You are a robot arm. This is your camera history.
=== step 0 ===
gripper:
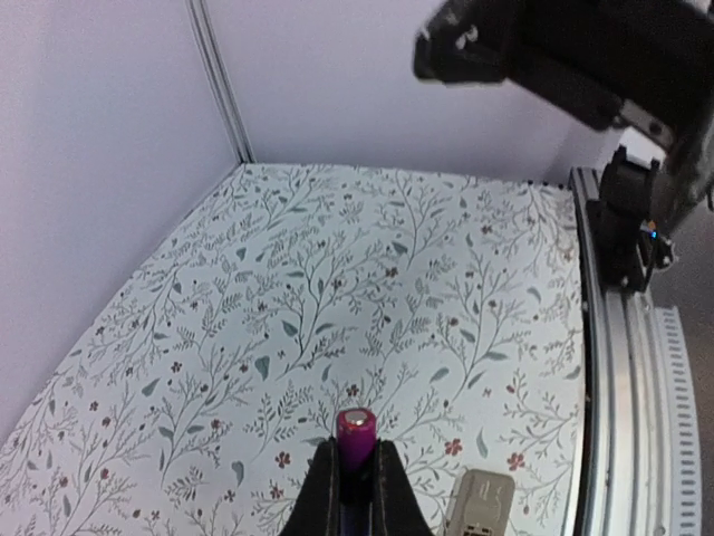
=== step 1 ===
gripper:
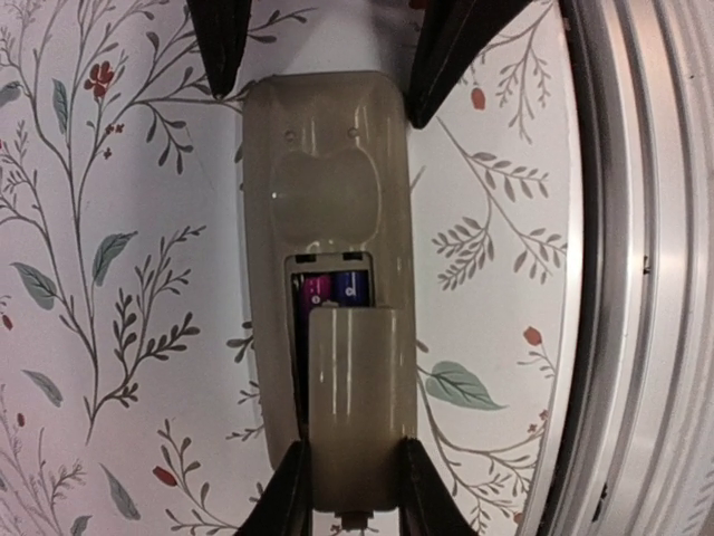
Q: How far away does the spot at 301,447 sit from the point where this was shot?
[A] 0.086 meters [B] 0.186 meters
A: A
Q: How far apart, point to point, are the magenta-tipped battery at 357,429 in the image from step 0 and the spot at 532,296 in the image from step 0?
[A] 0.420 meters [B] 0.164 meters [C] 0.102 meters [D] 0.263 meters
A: A
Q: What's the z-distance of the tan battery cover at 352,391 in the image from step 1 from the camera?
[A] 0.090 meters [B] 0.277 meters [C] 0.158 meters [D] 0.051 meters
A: A
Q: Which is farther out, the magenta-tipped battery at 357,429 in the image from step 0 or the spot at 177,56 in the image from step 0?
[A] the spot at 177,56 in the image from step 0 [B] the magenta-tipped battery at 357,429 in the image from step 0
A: A
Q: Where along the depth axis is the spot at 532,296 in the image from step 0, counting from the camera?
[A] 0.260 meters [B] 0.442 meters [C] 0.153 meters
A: B
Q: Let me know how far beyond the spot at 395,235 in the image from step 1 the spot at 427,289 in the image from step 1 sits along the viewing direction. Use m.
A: 0.022 meters.
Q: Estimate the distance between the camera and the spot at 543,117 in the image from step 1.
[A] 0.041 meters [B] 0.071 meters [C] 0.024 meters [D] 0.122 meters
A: D
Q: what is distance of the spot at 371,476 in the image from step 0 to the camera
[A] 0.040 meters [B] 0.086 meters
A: B
